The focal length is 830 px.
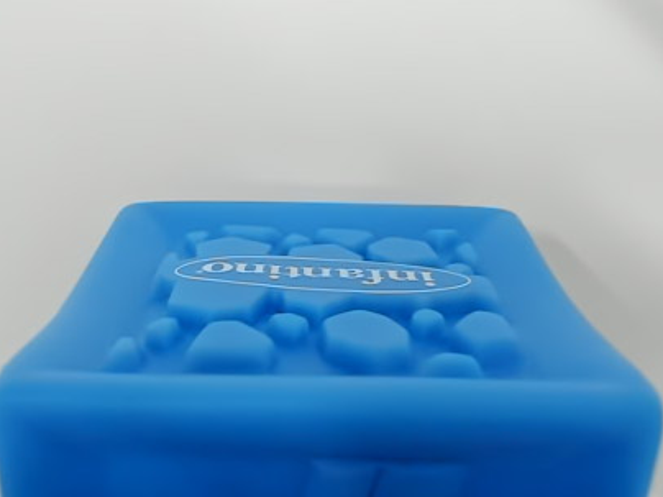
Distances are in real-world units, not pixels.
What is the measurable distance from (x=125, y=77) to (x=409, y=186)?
0.05 metres

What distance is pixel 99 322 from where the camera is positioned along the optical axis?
0.269 ft

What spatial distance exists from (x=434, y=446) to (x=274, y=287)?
0.99 inches

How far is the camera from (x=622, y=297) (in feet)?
0.44

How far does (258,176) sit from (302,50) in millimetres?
21

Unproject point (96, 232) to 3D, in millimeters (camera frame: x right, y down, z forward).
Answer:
(-37, -3, 131)

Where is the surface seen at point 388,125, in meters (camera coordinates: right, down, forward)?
(0.009, -0.019, 0.126)

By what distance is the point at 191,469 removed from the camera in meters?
0.07

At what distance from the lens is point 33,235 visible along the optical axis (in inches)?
5.16

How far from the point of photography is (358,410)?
0.07 meters

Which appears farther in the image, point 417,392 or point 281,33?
point 281,33

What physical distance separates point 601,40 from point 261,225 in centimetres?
5.7

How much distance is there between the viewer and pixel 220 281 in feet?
0.29

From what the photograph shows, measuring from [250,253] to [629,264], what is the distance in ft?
0.22

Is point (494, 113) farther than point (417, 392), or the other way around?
point (494, 113)

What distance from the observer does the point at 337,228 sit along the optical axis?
0.357 feet

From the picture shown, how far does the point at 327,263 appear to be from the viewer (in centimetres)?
9.7

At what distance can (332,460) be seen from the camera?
0.237ft

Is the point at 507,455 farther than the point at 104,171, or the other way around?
the point at 104,171

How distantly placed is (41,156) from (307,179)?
1.60 inches

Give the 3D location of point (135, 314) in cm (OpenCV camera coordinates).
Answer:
(-2.0, 0.7, 8.5)
